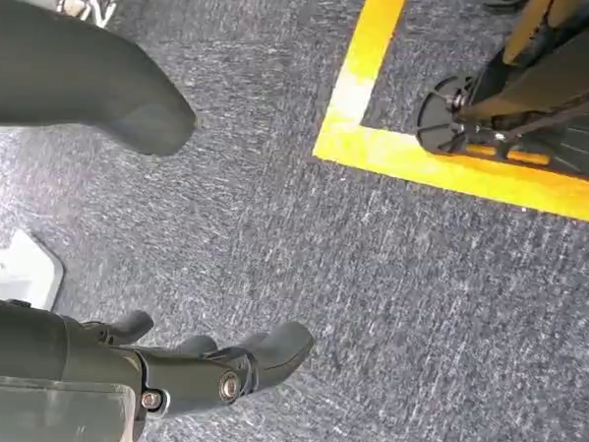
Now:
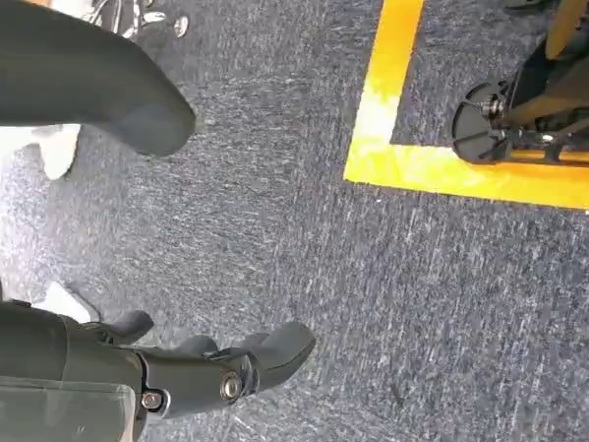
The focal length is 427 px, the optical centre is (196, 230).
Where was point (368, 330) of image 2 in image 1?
[318, 300]
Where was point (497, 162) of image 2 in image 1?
[453, 154]
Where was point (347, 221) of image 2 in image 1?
[311, 196]
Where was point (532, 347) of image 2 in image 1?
[458, 327]
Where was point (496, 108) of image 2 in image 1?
[458, 102]
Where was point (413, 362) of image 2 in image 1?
[354, 333]
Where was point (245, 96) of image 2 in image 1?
[227, 62]
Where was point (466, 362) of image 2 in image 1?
[401, 336]
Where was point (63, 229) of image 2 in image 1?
[33, 177]
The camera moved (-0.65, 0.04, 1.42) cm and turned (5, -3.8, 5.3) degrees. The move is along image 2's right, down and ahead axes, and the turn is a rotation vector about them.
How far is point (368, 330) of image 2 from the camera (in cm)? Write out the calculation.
In image 1: (318, 300)
Lens distortion: small
Corrected for the turn = (318, 300) rotated by (-5, 3.8, -5.3) degrees = (360, 327)
Disparity in x = 360 - 368 = -8 px, too small to triangulate
Depth ~ 55.4 cm
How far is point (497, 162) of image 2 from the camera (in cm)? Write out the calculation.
In image 1: (453, 154)
Lens distortion: small
Corrected for the turn = (453, 154) rotated by (-5, 3.8, -5.3) degrees = (482, 164)
Disparity in x = 482 - 497 = -15 px
Pixels from centre = 482 - 196 = 286 px
Depth = (focal length * move right - pixels from centre * move ahead) / disparity = (427 * (-0.65) - 286 * 1.42) / (-15) = (-277.55 - 406.12) / (-15) = -683.67 / (-15) = 45.6 cm
